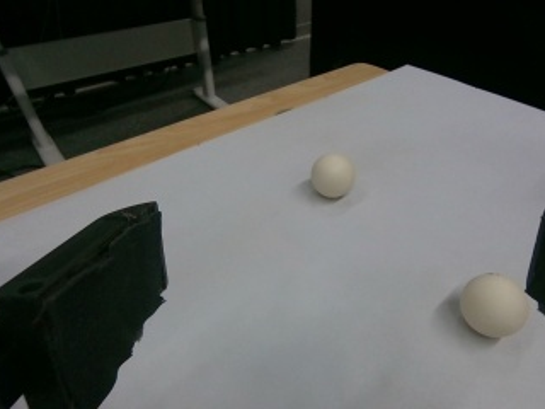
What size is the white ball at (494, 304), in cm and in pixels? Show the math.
True size ≈ 3.8 cm
Edge pixels: (480, 333), (507, 278)
Size in the image = √((507 − 480)² + (333 − 278)²) = 61 px
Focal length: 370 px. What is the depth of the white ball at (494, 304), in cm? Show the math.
Depth = focal length × true size ÷ size in the image = 370 × 3.8 ÷ 61 = 23.0 cm
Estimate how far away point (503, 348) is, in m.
0.23
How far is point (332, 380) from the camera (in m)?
0.21
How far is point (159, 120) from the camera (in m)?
1.76
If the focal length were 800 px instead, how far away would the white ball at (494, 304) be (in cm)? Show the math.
Depth = focal length × true size ÷ size in the image = 800 × 3.8 ÷ 61 = 49.8 cm
